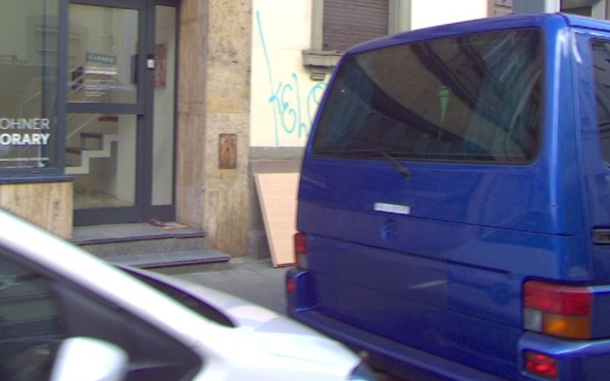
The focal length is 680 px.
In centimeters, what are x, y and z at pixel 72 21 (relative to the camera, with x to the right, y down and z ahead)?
(-344, -238, 960)

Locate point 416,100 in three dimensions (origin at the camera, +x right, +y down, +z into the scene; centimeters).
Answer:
(51, -41, 325)

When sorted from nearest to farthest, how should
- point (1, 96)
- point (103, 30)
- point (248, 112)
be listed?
point (248, 112) → point (103, 30) → point (1, 96)

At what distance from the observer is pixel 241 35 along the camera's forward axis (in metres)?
6.38

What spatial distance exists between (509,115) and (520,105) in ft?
0.29

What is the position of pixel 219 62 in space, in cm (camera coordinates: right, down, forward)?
(-80, -114, 622)

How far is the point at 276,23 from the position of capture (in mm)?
6571

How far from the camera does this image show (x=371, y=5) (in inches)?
297

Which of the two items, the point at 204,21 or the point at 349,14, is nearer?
the point at 204,21

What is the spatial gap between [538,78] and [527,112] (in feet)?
0.42

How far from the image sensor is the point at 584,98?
2.74 m

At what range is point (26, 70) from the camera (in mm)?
10038

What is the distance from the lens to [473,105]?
2927mm

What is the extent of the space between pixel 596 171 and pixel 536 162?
21 centimetres

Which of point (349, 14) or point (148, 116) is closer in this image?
point (148, 116)

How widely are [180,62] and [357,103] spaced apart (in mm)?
3328

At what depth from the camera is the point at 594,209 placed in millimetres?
2689

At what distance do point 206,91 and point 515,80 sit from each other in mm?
3839

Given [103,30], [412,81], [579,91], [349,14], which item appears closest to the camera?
[579,91]

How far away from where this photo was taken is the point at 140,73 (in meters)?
6.41

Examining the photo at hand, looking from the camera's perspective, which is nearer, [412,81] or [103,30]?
[412,81]

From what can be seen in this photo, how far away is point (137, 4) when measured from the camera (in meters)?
6.34

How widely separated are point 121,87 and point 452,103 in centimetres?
583
